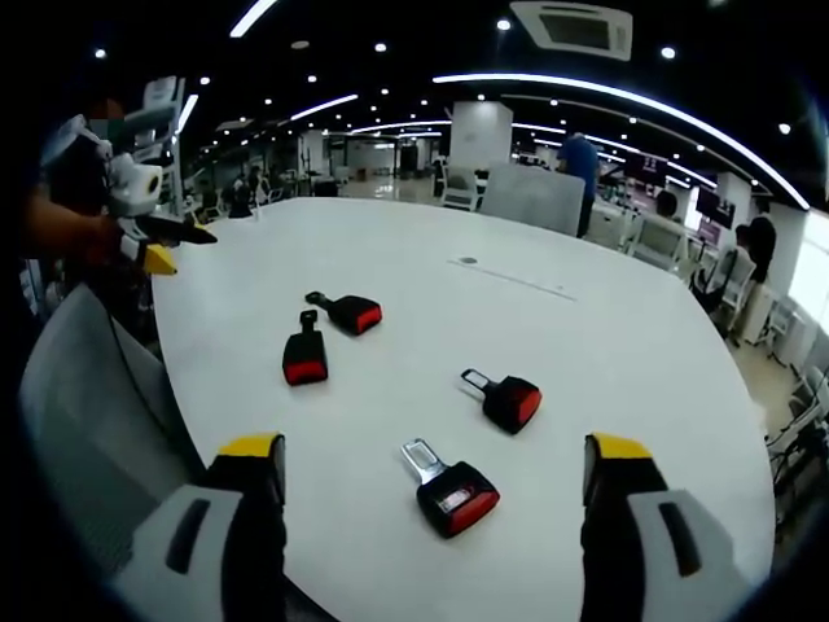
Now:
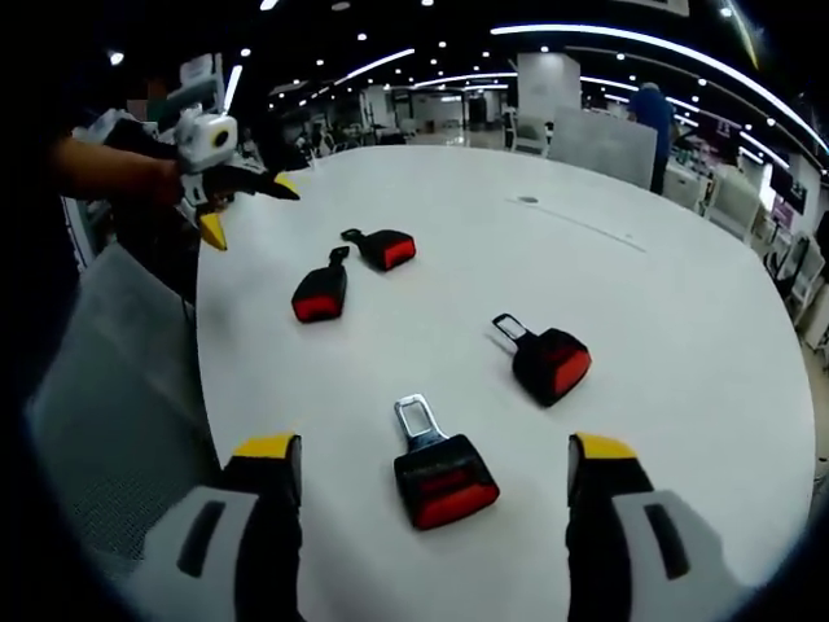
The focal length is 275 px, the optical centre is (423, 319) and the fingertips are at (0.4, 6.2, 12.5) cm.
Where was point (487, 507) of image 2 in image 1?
[491, 510]
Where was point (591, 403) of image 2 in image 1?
[548, 429]
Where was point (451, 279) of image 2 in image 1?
[415, 341]
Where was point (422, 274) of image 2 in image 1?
[389, 336]
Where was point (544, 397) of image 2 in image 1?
[511, 428]
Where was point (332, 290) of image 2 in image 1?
[318, 355]
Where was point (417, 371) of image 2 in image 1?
[407, 419]
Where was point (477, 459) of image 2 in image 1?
[480, 477]
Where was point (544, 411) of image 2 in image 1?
[513, 438]
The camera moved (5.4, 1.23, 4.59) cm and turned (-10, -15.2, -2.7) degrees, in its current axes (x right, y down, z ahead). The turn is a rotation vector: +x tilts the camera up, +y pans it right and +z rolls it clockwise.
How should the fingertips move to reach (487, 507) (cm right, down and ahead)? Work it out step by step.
In image 1: (491, 510)
Lens distortion: significant, but it mostly cancels in the depth
Without the rotation = (491, 510) rotated by (10, 15.2, 2.7) degrees = (556, 465)
Disparity in x = 556 - 487 = 69 px
Pixels from centre = 556 - 423 = 133 px
Depth = (focal length * move right - pixels from centre * move ahead) / disparity = (275 * 5.4 - 133 * 4.59) / 69 = (1485 - 610.47) / 69 = 874.53 / 69 = 12.7 cm
Right of the camera ~ 3.6 cm
Down from the camera ~ 10.7 cm
Offset = (right, down, depth) - fingertips = (3.6, 10.7, 12.7) - (0.4, 6.2, 12.5) = (3.2, 4.5, 0.2) cm
Is that point where the fingertips would close? no
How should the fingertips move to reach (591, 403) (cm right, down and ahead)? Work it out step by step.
In image 1: (548, 429)
Lens distortion: too large to triangulate
Depth ~ 17.2 cm
Right of the camera ~ 12.6 cm
Down from the camera ~ 6.3 cm
Offset = (right, down, depth) - fingertips = (12.6, 6.3, 17.2) - (0.4, 6.2, 12.5) = (12.2, 0.1, 4.7) cm
Is that point where the fingertips would close? no
